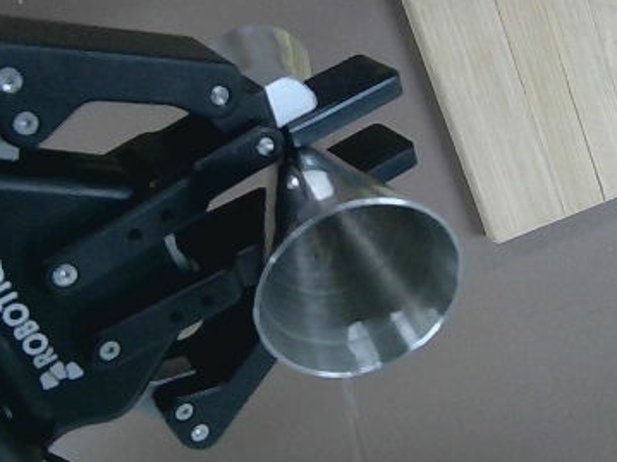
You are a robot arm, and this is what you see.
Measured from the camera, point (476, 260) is 452 mm away.
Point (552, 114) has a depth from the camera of 414 mm.
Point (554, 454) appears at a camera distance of 487 mm.
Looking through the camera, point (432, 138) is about 432 mm away.
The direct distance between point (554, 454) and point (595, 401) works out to 42 mm.
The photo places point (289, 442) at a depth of 478 mm.
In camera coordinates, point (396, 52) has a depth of 419 mm.
